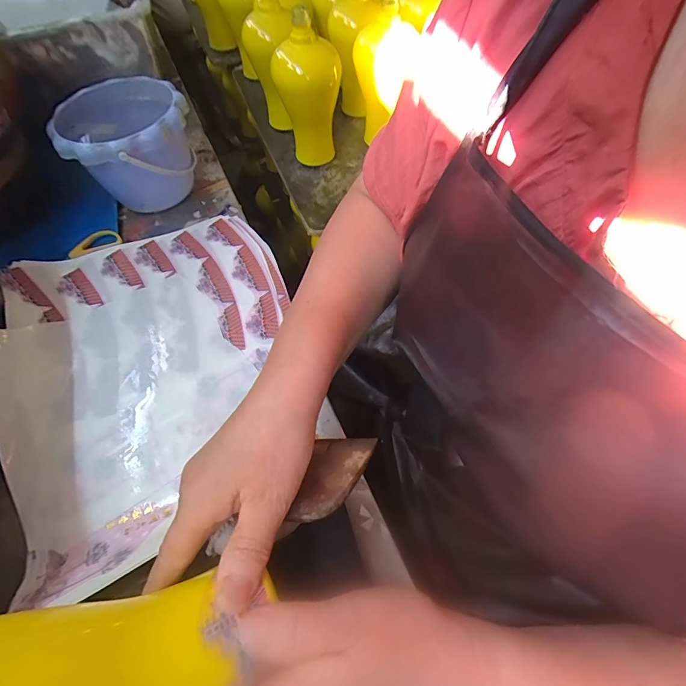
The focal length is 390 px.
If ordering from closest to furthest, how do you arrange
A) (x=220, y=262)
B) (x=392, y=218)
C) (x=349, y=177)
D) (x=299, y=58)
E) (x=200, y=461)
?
(x=200, y=461) → (x=392, y=218) → (x=220, y=262) → (x=299, y=58) → (x=349, y=177)

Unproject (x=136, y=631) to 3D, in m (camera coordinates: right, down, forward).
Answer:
(-0.102, 0.142, 0.192)

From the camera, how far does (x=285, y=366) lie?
0.798 feet

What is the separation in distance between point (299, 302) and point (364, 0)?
0.651 metres

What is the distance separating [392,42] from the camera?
583 mm

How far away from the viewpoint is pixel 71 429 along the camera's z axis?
37.5cm

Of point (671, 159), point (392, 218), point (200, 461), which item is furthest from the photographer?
point (392, 218)

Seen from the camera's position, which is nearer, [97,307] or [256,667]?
[256,667]

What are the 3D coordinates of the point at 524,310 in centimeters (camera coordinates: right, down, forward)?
(9.4, -1.7, 20.2)

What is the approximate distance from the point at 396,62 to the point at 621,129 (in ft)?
1.874

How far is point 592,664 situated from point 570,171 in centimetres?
24.1

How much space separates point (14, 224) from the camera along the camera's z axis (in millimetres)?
488

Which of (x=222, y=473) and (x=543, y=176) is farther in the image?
(x=222, y=473)

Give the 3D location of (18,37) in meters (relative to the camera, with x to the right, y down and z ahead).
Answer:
(-0.440, -0.415, 0.530)

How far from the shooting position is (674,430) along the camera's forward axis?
0.163 meters

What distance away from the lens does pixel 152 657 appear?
0.613 ft

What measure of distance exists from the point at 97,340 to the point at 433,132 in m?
0.395

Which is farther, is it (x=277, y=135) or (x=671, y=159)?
(x=277, y=135)

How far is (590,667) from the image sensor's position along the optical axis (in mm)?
193

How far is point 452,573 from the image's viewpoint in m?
0.347

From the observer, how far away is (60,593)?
275 mm

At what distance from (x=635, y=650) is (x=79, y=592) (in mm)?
342

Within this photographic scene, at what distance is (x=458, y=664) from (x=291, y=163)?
726 mm
